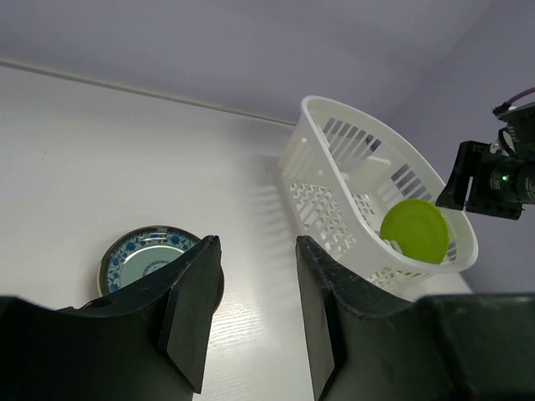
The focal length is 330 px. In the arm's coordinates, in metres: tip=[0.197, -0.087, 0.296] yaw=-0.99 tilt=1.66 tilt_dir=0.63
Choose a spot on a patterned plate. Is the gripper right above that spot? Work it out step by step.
Patterned plate: at (147, 248)
Spot straight below the gripper: (139, 399)
Gap right in the picture ≈ -0.039 m, after correcting for the viewing angle (in raw pixels, the point is right of the landing spot)
Gap up in the picture ≈ 0.166 m
Picture right, in the arm's axes = (cos(yaw), sin(yaw)) = (cos(-0.99), sin(-0.99)) = (0.549, -0.836)
Picture up, in the arm's axes = (-sin(yaw), cos(yaw)) = (0.836, 0.549)
Move = gap right × picture right + gap up × picture up = -0.039 × (0.549, -0.836) + 0.166 × (0.836, 0.549) = (0.117, 0.124) m
New position = tip + move = (0.197, -0.087) + (0.117, 0.124) = (0.314, 0.037) m
Length of the move = √(0.117² + 0.124²) = 0.170 m
Lined up (within 0.02 m)? 0.170 ≥ 0.02, so no
